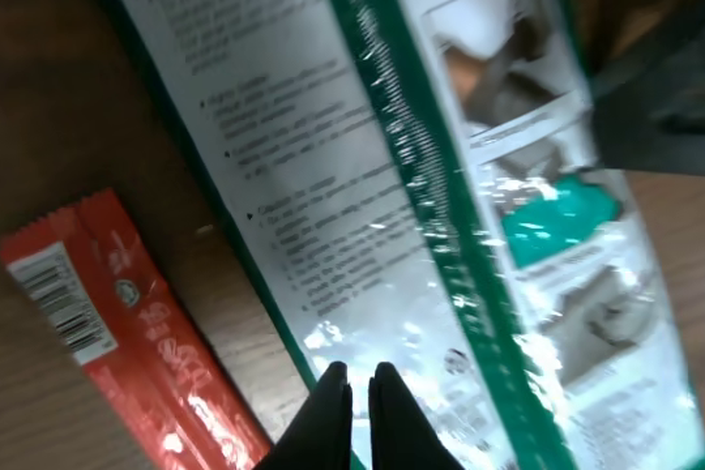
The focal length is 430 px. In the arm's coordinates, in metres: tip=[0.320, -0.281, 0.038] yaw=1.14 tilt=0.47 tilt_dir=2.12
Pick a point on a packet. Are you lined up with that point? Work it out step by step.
Packet: at (76, 260)
Where the gripper would land: (321, 335)
Error right in the image ≈ -0.066 m
Error up in the image ≈ 0.026 m
Image right, in the arm's axes = (cos(yaw), sin(yaw)) = (cos(1.14), sin(1.14)) = (0.418, 0.909)
Image up, in the arm's axes = (-sin(yaw), cos(yaw)) = (-0.909, 0.418)
Move = error right × image right + error up × image up = -0.066 × (0.418, 0.909) + 0.026 × (-0.909, 0.418) = (-0.051, -0.049) m
New position = tip + move = (0.320, -0.281) + (-0.051, -0.049) = (0.269, -0.330) m
Length of the move = √((-0.051)² + (-0.049)²) = 0.071 m
Lined up (within 0.02 m)? 0.071 ≥ 0.02, so no
